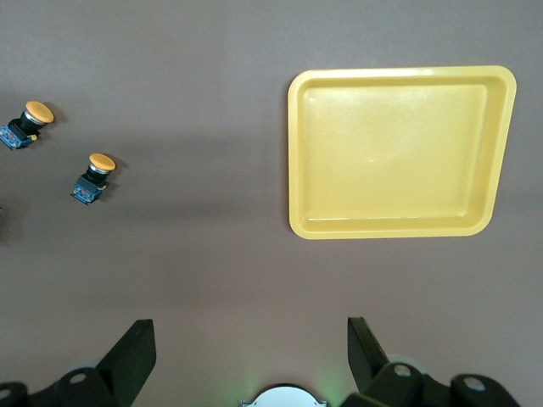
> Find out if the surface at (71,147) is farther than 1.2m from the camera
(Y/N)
N
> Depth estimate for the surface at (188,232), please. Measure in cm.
57.2cm
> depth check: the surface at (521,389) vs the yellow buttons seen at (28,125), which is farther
The surface at (521,389)
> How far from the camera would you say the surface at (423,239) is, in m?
0.574m
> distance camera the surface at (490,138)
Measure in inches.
20.1in
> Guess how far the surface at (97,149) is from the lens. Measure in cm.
52.9cm
